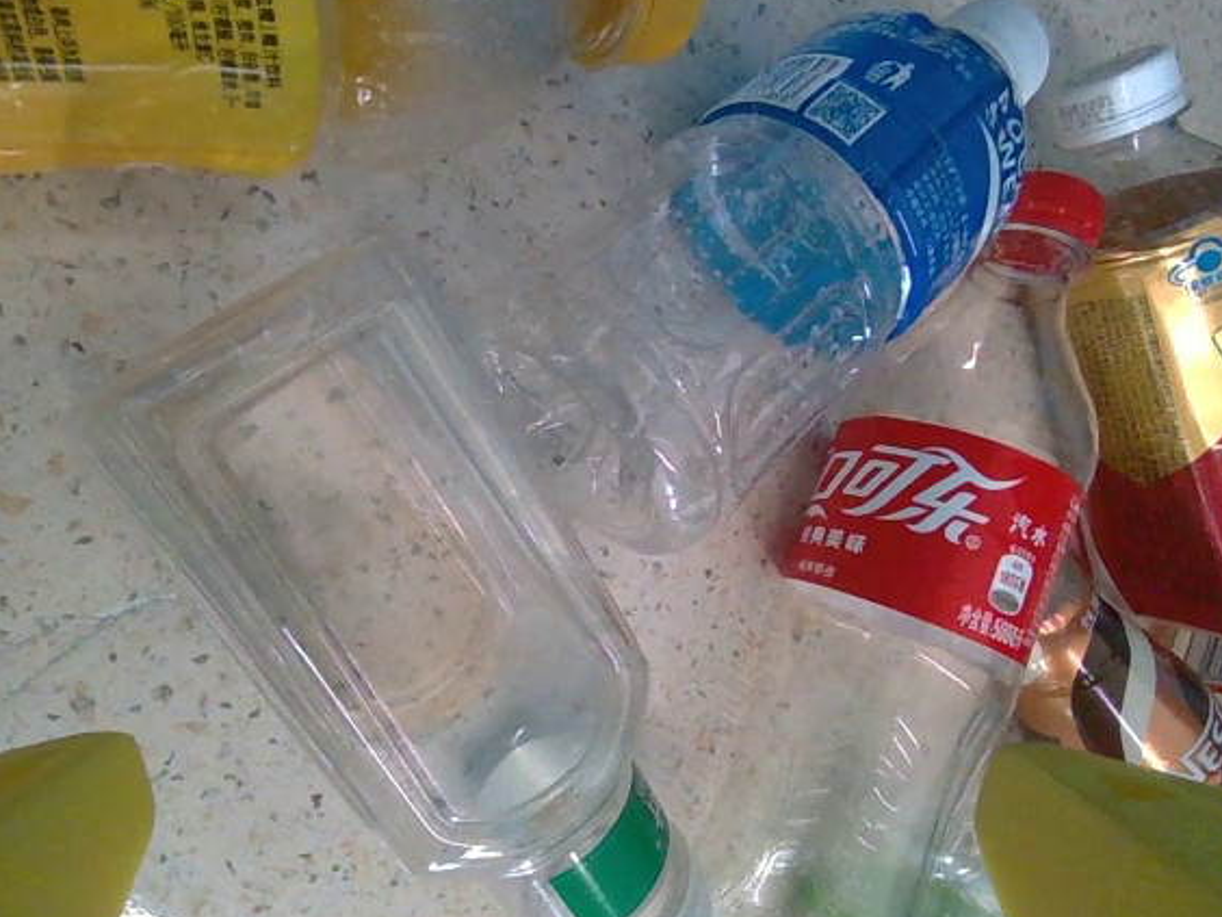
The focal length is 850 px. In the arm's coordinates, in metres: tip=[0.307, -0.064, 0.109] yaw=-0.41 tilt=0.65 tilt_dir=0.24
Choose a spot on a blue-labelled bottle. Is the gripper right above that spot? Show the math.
Blue-labelled bottle: at (664, 354)
Where the gripper would land: (324, 596)
Gap right in the picture ≈ 0.043 m
Gap up in the picture ≈ 0.049 m
Picture right, in the arm's axes = (cos(yaw), sin(yaw)) = (cos(-0.41), sin(-0.41)) = (0.917, -0.399)
Picture up, in the arm's axes = (-sin(yaw), cos(yaw)) = (0.399, 0.917)
Move = gap right · picture right + gap up · picture up = 0.043 · (0.917, -0.399) + 0.049 · (0.399, 0.917) = (0.059, 0.028) m
Target = tip + move = (0.307, -0.064) + (0.059, 0.028) = (0.366, -0.036) m
Distance to move = √(0.059² + 0.028²) = 0.065 m
Lined up (within 0.02 m)? 0.065 ≥ 0.02, so no
